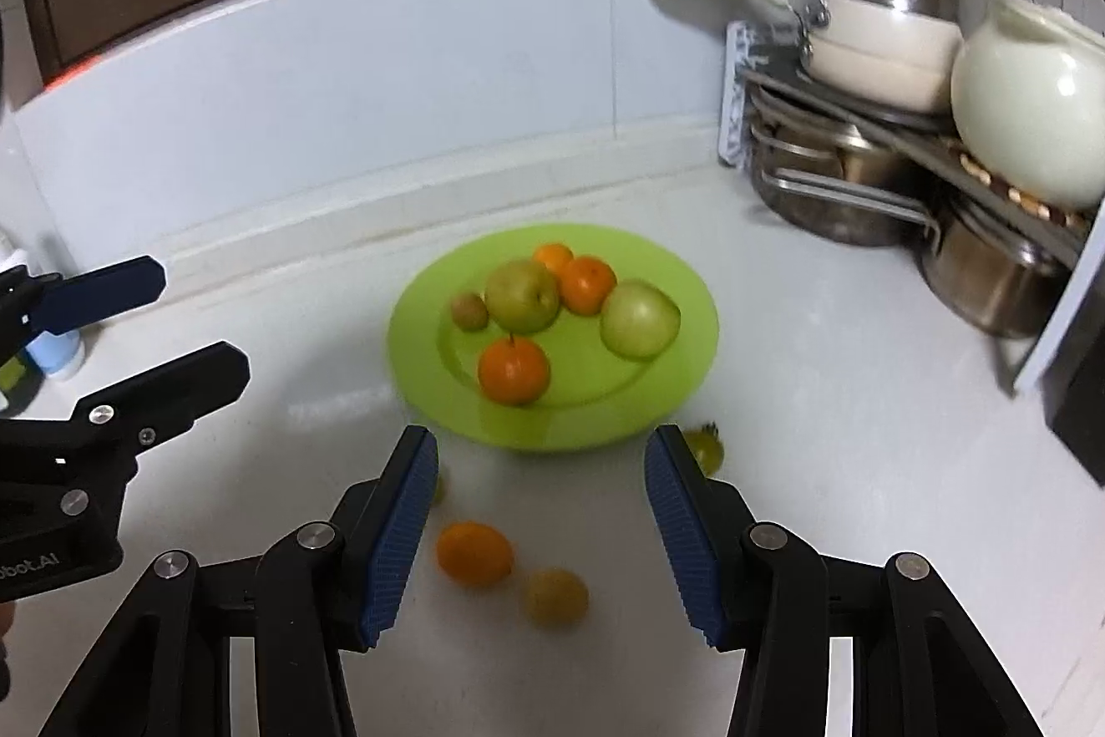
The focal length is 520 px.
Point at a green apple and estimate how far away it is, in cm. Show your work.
Location: (638, 321)
Edges: (605, 303), (671, 341)
Size in pixels = √((671 - 605)² + (341 - 303)²) = 76 px
Actual size ≈ 4.7 cm
Depth = focal length × actual size / size in pixels = 520 × 4.7 / 76 = 32.2 cm
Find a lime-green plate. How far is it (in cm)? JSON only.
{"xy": [600, 396], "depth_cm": 30.1}
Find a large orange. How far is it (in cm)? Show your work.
Location: (586, 279)
Edges: (568, 309), (601, 259)
Size in pixels = √((601 - 568)² + (309 - 259)²) = 60 px
Actual size ≈ 4.0 cm
Depth = focal length × actual size / size in pixels = 520 × 4.0 / 60 = 34.7 cm
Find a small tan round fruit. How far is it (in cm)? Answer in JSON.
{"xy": [555, 592], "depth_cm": 19.6}
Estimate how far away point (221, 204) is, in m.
0.409
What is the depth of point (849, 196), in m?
0.354
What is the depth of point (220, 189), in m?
0.401
